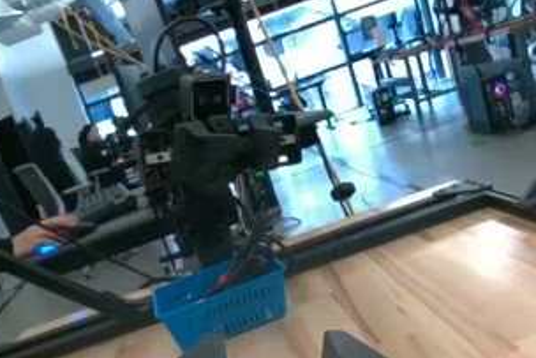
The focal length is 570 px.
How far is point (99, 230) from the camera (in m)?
1.268
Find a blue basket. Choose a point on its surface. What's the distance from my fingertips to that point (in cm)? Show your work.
Where the fingertips would meet: pixel (278, 356), depth ~ 10.9 cm
Blue basket: pixel (249, 305), depth ~ 63.5 cm
Forward = object depth - fingertip depth = 63.5 - 10.9 = 52.6 cm
Right of the fingertips ~ 1.9 cm
Down from the fingertips ~ 3.4 cm
Total distance = sqrt(forward**2 + right**2 + down**2) = sqrt(52.6**2 + 1.9**2 + 3.4**2) = 52.7 cm
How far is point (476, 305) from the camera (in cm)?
52.3
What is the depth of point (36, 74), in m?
5.191
